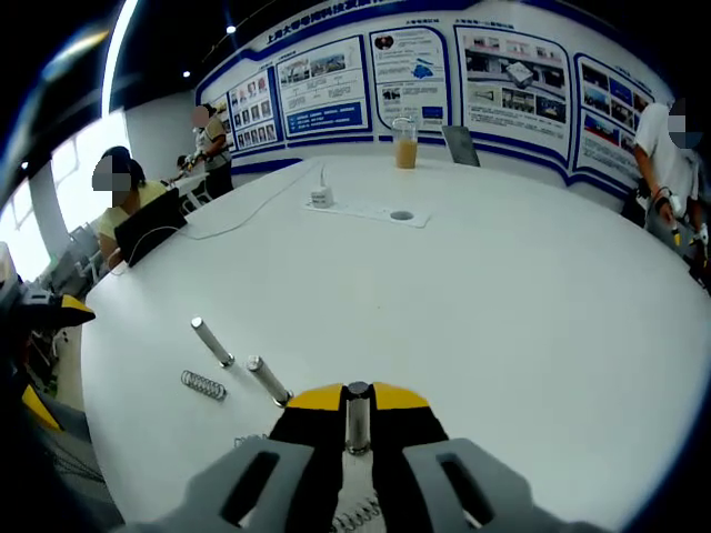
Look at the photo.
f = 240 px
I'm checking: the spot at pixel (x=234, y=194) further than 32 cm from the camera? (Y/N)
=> Y.
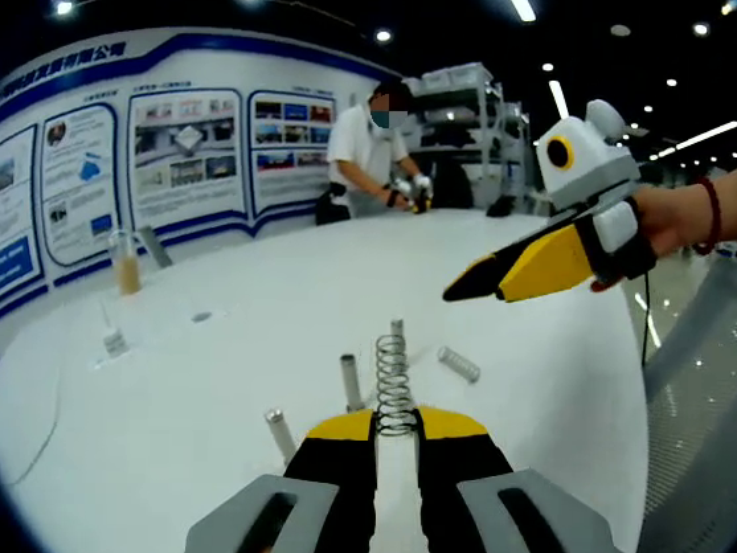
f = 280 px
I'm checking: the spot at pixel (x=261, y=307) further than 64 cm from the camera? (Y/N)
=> N.
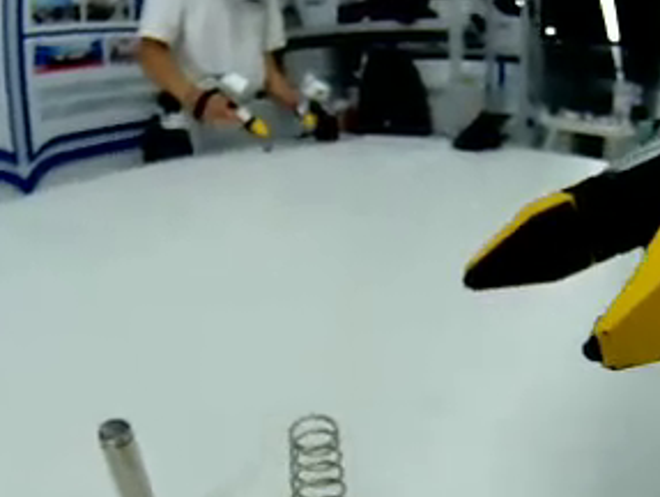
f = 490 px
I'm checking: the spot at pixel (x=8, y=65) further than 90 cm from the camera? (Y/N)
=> Y.
